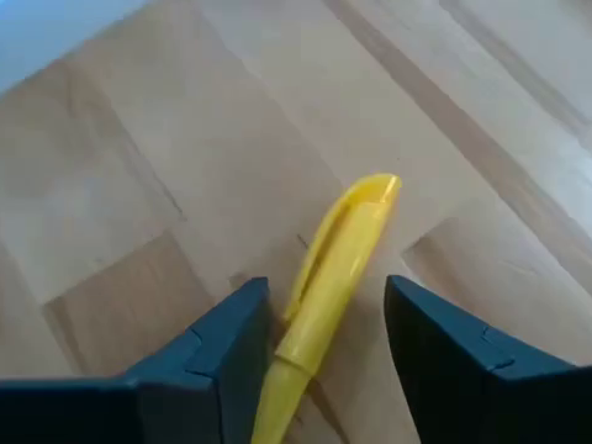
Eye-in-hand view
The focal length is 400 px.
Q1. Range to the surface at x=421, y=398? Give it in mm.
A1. 81 mm from the camera.

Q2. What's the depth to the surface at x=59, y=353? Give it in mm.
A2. About 97 mm from the camera.

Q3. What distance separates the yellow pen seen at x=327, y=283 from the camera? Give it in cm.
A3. That's 10.8 cm.

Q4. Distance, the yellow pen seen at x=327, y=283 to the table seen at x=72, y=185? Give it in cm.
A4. It comes to 7.7 cm.

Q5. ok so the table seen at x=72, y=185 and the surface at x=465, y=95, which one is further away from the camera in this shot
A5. The surface at x=465, y=95, by depth.

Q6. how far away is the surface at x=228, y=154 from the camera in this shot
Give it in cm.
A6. Estimated at 12.3 cm.

